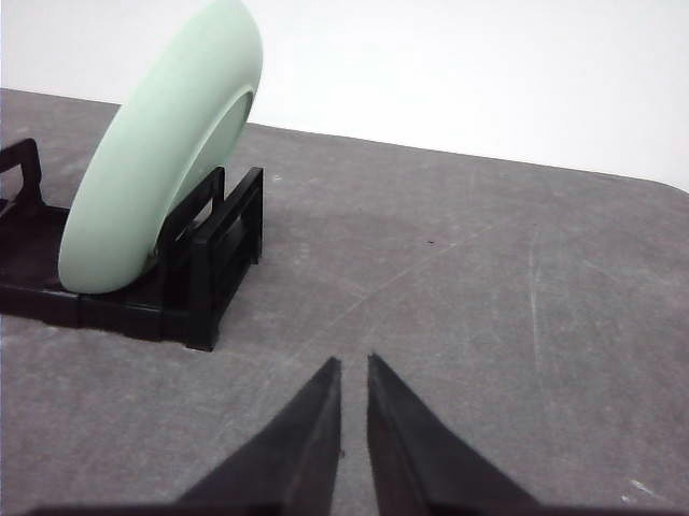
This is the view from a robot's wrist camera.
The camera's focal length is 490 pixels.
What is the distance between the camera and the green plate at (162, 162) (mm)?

228 mm.

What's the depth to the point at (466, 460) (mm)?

77 mm.

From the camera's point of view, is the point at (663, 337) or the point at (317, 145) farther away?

The point at (317, 145).

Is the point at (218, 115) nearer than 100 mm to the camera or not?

No.

